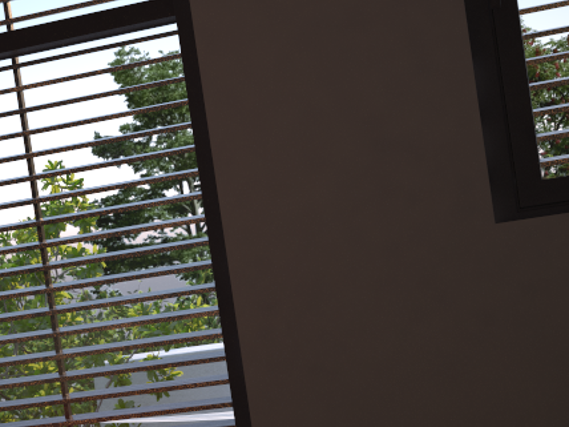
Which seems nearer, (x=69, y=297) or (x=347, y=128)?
(x=347, y=128)

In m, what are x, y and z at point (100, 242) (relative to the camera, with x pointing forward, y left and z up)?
(3.57, 0.56, -0.09)

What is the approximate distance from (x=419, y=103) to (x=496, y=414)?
855mm

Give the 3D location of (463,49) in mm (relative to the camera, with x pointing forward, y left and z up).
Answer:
(3202, -467, 427)

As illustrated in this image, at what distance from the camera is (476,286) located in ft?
10.4

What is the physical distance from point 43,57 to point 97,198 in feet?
1.53

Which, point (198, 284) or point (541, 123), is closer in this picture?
point (541, 123)

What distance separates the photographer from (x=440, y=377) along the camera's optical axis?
3.19 metres

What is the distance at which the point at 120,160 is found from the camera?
356 centimetres

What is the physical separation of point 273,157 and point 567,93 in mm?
794

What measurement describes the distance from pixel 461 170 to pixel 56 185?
1.24 m

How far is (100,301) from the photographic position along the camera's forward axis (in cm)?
356

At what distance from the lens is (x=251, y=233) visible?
330cm

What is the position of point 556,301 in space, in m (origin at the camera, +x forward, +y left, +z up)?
(3.14, -0.71, -0.23)

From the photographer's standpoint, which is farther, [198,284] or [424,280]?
[198,284]

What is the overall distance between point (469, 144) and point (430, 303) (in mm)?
435

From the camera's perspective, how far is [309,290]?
10.7 feet

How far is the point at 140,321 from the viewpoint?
3540 mm

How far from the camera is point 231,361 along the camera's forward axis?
11.0 feet

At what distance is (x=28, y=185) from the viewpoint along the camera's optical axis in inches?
142

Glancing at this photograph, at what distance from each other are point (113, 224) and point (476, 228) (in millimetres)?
1094
